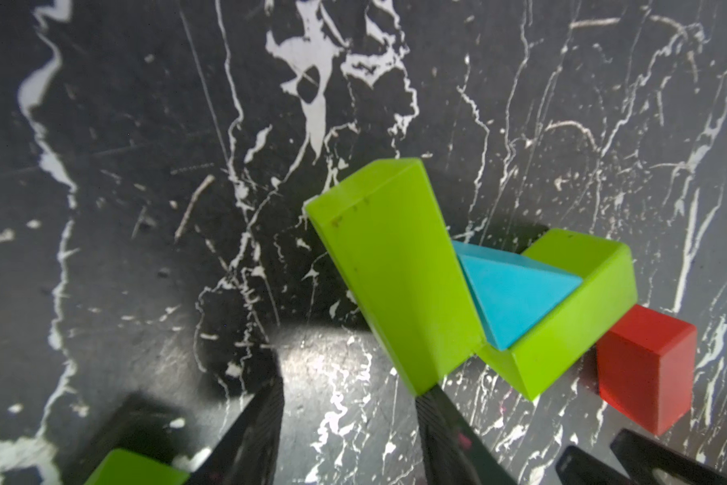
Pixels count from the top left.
TCP to the teal triangle along tool axis: 0.6 cm
measured depth of the green brick @ <124, 467>: 7.8 cm
Wrist-cam up/down from the tool axis toward the teal triangle: Up
horizontal and vertical fingertip correction for the green brick @ <124, 467>: 6.6 cm left / 0.2 cm down
